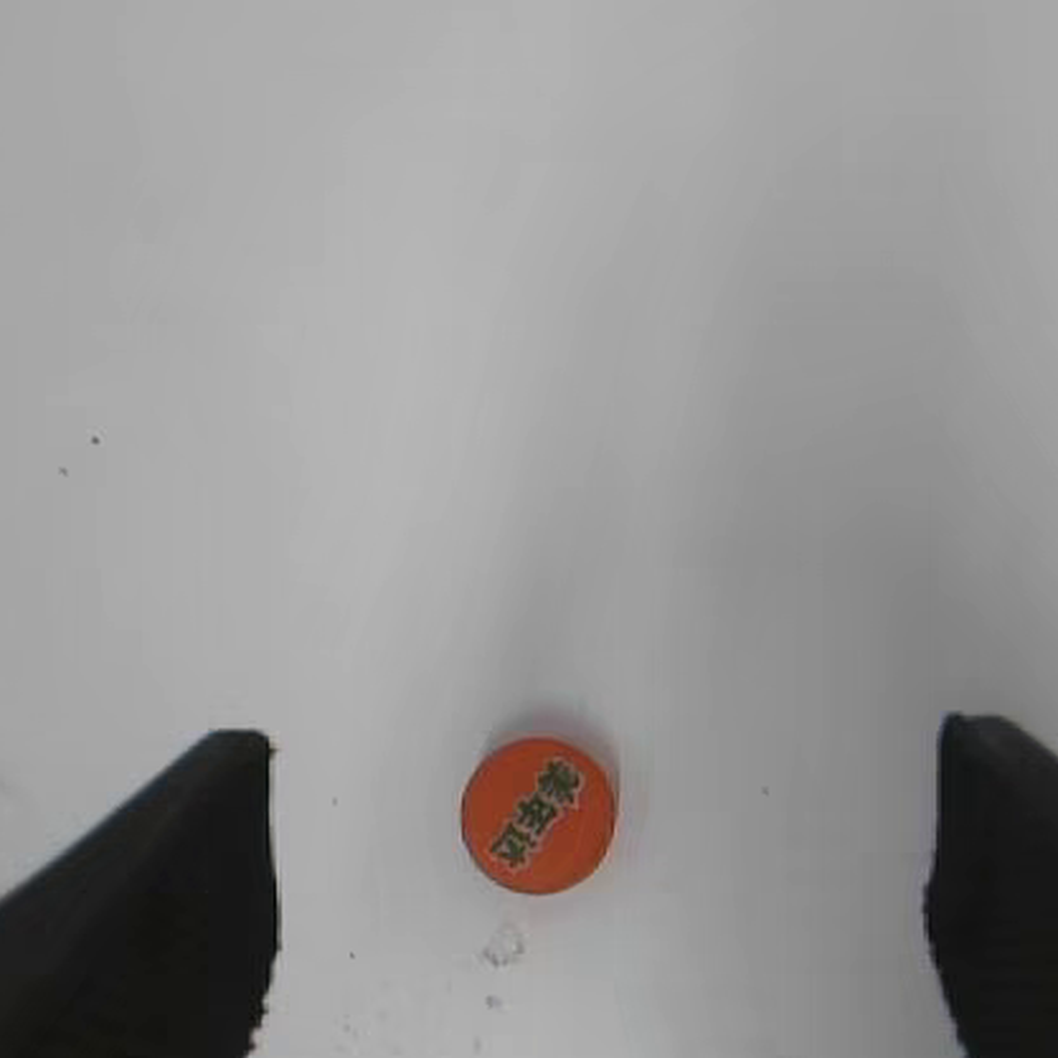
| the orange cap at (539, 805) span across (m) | 0.028 |
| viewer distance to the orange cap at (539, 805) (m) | 0.226 |
